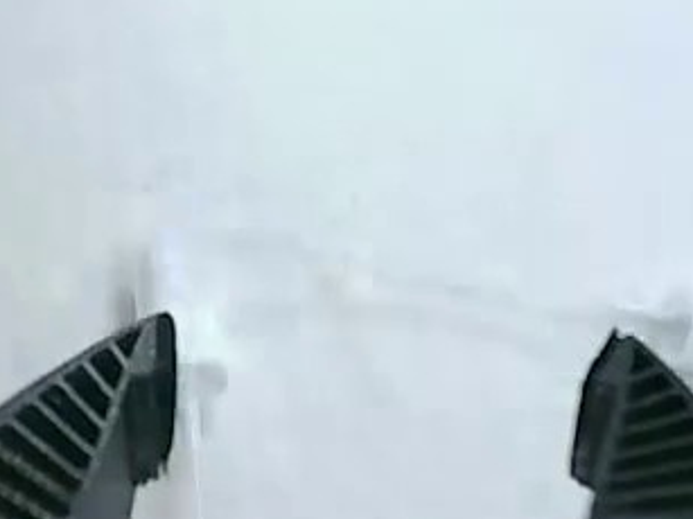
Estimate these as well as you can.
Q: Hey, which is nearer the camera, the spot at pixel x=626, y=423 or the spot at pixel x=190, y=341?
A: the spot at pixel x=626, y=423
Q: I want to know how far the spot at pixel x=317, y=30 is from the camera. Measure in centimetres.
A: approx. 33.3 centimetres
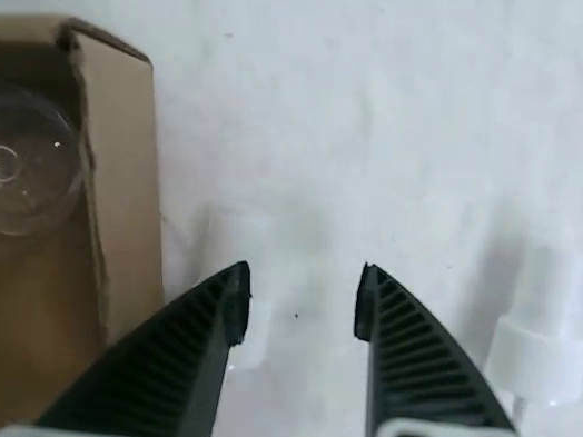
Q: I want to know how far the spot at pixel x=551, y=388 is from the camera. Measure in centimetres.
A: approx. 16.2 centimetres
